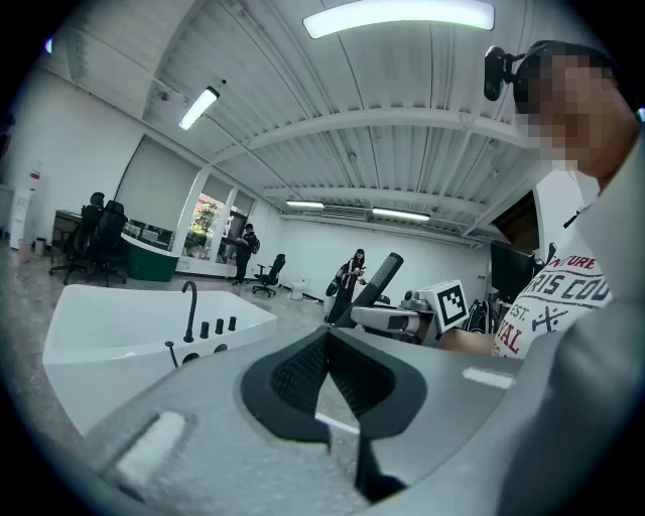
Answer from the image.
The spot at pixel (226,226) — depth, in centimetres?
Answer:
380 centimetres
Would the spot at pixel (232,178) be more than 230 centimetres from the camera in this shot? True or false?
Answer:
true
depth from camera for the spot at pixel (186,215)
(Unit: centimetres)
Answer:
271 centimetres
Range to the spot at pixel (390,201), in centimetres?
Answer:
312 centimetres
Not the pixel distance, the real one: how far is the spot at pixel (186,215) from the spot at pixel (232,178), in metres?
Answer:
1.53 metres
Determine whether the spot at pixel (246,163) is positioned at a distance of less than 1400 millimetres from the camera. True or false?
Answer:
false
